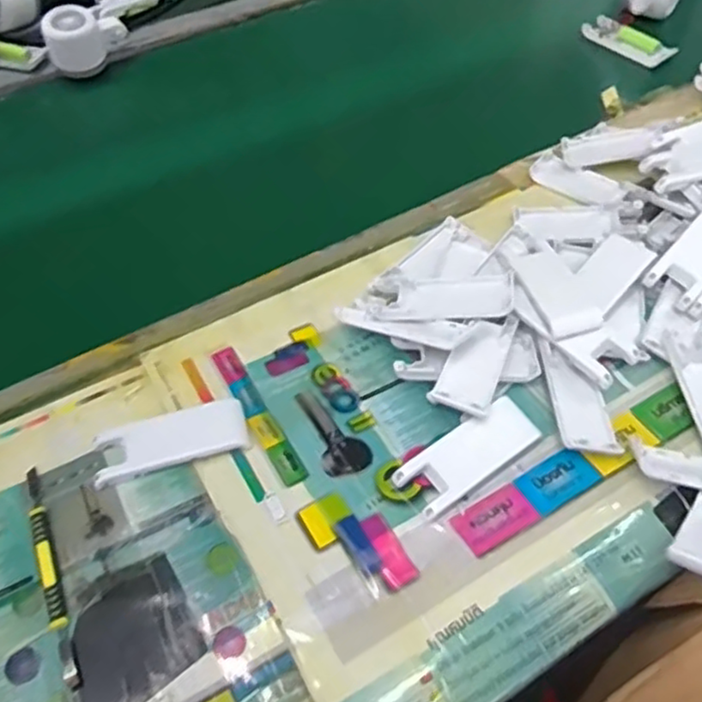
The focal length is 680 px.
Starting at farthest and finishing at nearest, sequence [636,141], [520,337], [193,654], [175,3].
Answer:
1. [175,3]
2. [636,141]
3. [520,337]
4. [193,654]

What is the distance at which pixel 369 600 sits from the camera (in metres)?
0.406

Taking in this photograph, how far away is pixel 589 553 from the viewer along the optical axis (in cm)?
41.8

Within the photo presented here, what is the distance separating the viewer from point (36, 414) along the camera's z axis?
18.99 inches

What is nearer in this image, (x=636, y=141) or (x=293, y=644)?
(x=293, y=644)

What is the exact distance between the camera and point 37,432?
474 mm

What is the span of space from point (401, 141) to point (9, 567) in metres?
0.574

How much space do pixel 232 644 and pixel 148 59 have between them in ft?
2.248

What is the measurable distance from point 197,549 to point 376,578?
11.2 centimetres

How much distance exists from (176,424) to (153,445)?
21mm

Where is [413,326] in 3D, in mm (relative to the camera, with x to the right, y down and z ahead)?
(46, -18, 500)

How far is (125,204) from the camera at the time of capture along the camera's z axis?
686mm

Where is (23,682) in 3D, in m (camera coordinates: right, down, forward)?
(-0.184, 0.186, 0.382)

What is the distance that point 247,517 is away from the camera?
0.436 metres

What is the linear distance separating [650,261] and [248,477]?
13.33 inches

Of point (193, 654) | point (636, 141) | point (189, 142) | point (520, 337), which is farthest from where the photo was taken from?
point (189, 142)

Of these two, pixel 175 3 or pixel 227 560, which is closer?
pixel 227 560

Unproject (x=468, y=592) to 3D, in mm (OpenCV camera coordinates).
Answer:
(70, 144, 404)

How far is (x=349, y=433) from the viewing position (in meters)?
0.477

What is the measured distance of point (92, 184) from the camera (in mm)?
683

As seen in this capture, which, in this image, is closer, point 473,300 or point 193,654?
point 193,654

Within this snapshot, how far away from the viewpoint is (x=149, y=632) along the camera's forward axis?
0.398 metres

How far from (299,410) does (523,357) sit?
16.8 centimetres
